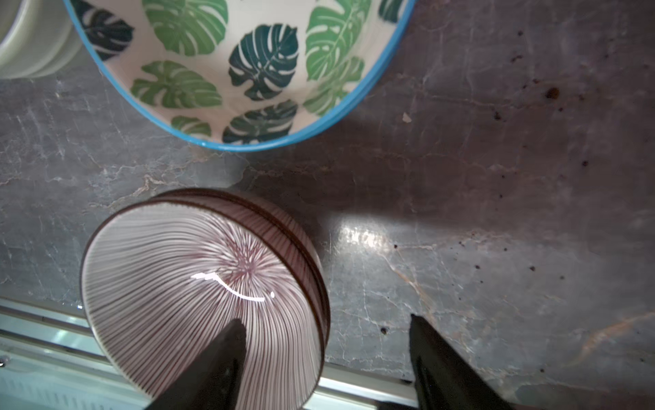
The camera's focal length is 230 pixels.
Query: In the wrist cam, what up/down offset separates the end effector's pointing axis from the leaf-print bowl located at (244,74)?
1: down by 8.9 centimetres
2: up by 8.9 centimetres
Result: 2
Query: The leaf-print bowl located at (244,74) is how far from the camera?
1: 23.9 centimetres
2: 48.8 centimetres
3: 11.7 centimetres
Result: 3
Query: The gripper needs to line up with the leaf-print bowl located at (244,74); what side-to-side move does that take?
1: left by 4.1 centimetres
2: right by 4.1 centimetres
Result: 1
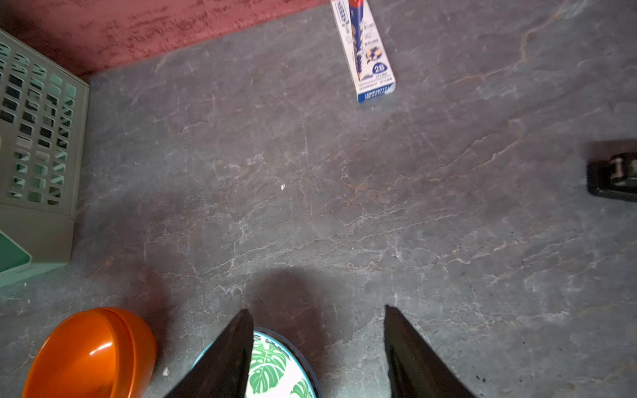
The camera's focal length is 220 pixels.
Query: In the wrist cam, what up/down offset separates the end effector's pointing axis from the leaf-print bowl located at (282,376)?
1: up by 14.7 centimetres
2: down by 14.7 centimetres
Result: 2
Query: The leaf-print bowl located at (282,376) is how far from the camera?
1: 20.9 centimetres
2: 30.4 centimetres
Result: 1
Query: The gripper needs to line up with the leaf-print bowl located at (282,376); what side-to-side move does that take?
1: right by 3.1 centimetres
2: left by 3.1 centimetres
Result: 2
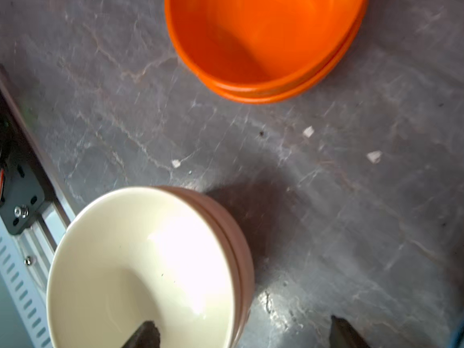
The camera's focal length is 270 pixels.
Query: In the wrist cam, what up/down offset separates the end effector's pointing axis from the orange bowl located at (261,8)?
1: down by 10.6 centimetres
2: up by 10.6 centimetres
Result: 2
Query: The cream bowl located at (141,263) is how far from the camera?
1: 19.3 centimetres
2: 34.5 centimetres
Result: 1
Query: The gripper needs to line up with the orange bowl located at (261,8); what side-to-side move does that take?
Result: right by 1.4 centimetres
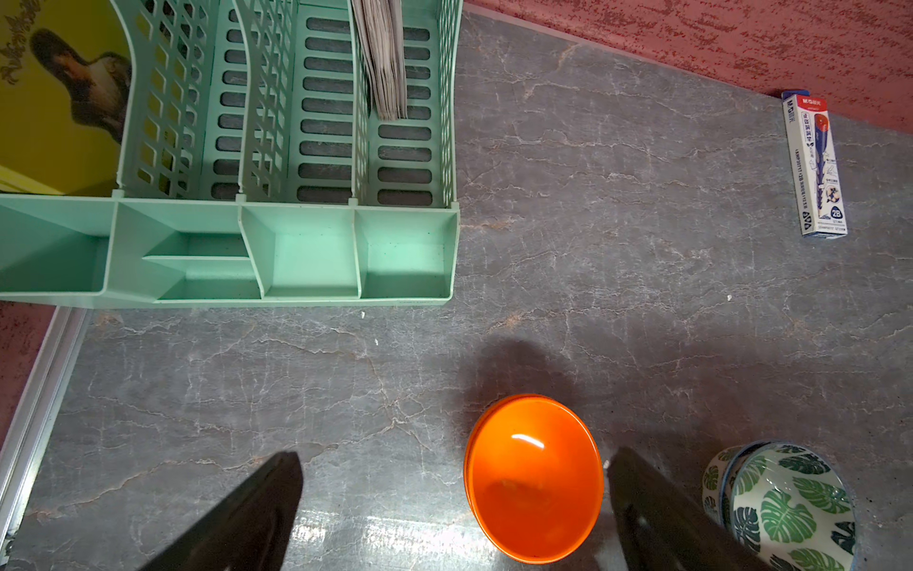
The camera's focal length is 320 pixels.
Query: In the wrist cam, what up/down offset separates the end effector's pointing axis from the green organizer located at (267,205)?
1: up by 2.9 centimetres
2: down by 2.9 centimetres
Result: 1
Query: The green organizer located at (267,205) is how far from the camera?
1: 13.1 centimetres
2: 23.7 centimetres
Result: 2
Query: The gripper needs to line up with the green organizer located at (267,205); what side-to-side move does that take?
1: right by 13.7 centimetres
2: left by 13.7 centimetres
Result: 2
